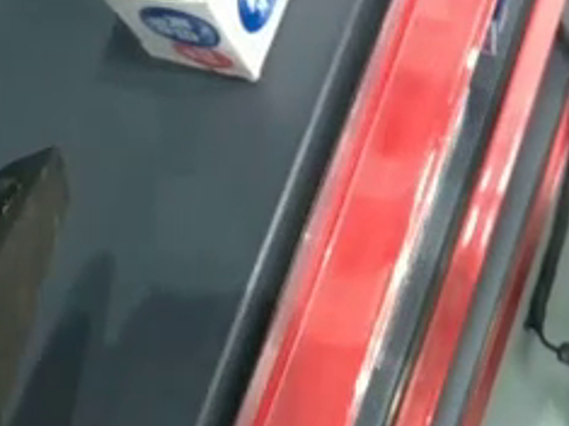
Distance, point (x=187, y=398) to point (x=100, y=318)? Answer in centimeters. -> 3.4 centimetres
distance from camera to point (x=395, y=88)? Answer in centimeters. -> 22.8 centimetres
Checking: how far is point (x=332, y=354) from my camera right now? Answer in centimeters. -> 21.8 centimetres
